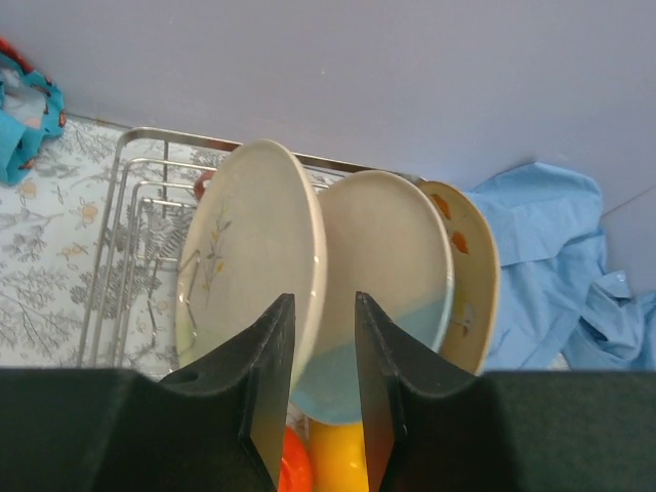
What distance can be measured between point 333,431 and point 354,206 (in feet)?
0.62

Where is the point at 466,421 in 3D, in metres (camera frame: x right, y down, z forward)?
(0.013, 0.016, 0.038)

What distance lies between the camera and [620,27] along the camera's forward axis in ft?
1.25

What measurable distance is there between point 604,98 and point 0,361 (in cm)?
65.7

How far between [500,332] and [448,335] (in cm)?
25.0

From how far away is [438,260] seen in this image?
271 mm

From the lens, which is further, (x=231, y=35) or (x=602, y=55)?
(x=602, y=55)

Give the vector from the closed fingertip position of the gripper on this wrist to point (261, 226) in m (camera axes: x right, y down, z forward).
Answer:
(-0.045, -0.036, 0.134)

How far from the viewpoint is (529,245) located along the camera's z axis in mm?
559

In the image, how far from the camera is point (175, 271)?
0.41m

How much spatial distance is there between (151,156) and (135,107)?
2.27 inches

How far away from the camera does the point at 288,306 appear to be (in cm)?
12.7

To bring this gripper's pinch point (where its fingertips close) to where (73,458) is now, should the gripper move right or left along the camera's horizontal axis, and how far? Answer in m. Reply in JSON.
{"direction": "left", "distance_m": 0.018}

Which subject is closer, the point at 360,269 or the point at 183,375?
the point at 183,375

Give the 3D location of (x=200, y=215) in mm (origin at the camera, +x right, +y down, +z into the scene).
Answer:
(-117, -32, 368)

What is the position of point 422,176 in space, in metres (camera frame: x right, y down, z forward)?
(0.138, -0.108, 0.589)

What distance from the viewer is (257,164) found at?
30.2cm

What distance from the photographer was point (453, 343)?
1.003 ft

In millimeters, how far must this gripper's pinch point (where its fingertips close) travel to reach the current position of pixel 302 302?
79

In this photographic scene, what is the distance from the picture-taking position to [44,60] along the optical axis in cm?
39.7

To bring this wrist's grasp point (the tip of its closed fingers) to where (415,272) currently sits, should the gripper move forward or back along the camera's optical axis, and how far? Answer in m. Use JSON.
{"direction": "forward", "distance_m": 0.132}

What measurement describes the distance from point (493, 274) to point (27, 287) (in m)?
0.39

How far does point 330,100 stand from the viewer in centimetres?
45.7

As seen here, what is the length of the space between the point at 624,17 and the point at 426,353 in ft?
1.48

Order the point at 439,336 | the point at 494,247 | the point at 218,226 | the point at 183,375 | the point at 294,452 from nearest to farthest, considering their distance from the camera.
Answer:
the point at 183,375, the point at 439,336, the point at 494,247, the point at 294,452, the point at 218,226

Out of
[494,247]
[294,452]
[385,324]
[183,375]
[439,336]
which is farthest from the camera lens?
[294,452]

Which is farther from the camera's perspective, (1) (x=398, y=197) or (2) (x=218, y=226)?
(2) (x=218, y=226)
